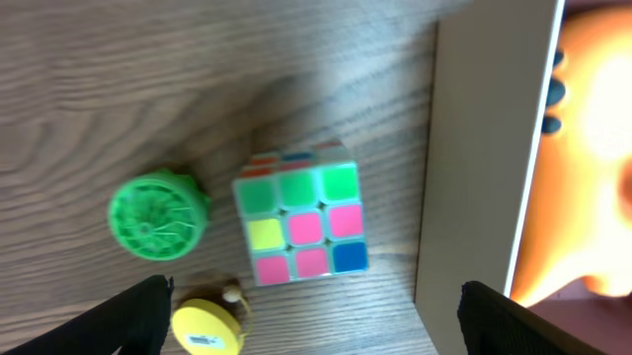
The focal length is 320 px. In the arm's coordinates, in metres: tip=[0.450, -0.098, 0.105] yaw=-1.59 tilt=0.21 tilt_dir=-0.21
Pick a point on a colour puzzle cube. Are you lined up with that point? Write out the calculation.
Colour puzzle cube: at (294, 187)
Spot straight below the gripper: (310, 221)
Gap right in the image ≈ -0.006 m
Gap up in the image ≈ 0.017 m
Image right, in the arm's axes = (cos(yaw), sin(yaw)) = (cos(-1.59), sin(-1.59)) = (-0.019, -1.000)
Image up, in the arm's axes = (-sin(yaw), cos(yaw)) = (1.000, -0.019)
Move = gap right × image right + gap up × image up = -0.006 × (-0.019, -1.000) + 0.017 × (1.000, -0.019) = (0.017, 0.006) m
Target = tip + move = (0.450, -0.098) + (0.017, 0.006) = (0.467, -0.092) m
Length of the move = √(0.017² + 0.006²) = 0.018 m
Lined up (within 0.02 m)? 0.018 < 0.02, so yes
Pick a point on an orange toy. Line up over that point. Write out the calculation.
Orange toy: at (576, 245)
Spot straight below the gripper: (310, 221)
Gap right in the image ≈ 0.128 m
Gap up in the image ≈ -0.012 m
Image right, in the arm's axes = (cos(yaw), sin(yaw)) = (cos(-1.59), sin(-1.59)) = (-0.019, -1.000)
Image up, in the arm's axes = (-sin(yaw), cos(yaw)) = (1.000, -0.019)
Move = gap right × image right + gap up × image up = 0.128 × (-0.019, -1.000) + (-0.012) × (1.000, -0.019) = (-0.014, -0.128) m
Target = tip + move = (0.450, -0.098) + (-0.014, -0.128) = (0.436, -0.226) m
Length of the move = √((-0.014)² + (-0.128)²) = 0.129 m
Already lined up (within 0.02 m)? 0.129 ≥ 0.02, so no
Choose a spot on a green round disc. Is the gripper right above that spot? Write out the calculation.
Green round disc: at (159, 205)
Spot straight below the gripper: (310, 221)
Gap right in the image ≈ -0.084 m
Gap up in the image ≈ -0.004 m
Image right, in the arm's axes = (cos(yaw), sin(yaw)) = (cos(-1.59), sin(-1.59)) = (-0.019, -1.000)
Image up, in the arm's axes = (-sin(yaw), cos(yaw)) = (1.000, -0.019)
Move = gap right × image right + gap up × image up = -0.084 × (-0.019, -1.000) + (-0.004) × (1.000, -0.019) = (-0.002, 0.084) m
Target = tip + move = (0.450, -0.098) + (-0.002, 0.084) = (0.448, -0.014) m
Length of the move = √((-0.002)² + 0.084²) = 0.084 m
Lined up (within 0.02 m)? 0.084 ≥ 0.02, so no
